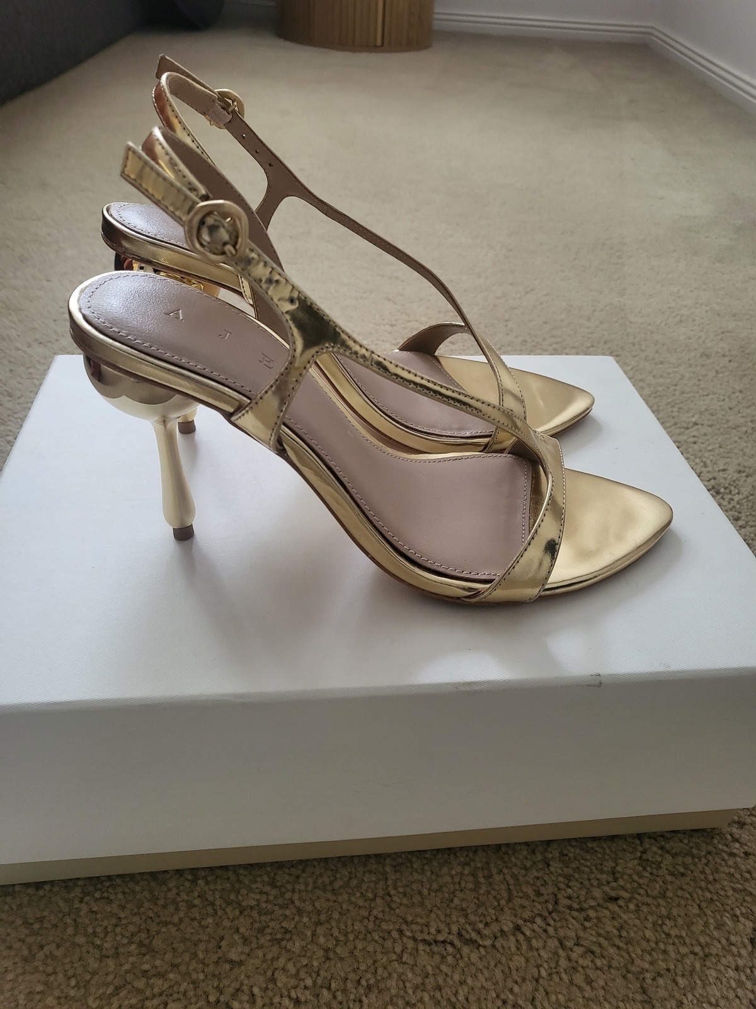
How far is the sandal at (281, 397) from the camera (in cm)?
26.6
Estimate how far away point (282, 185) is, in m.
0.300
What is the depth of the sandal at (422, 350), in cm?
34.2
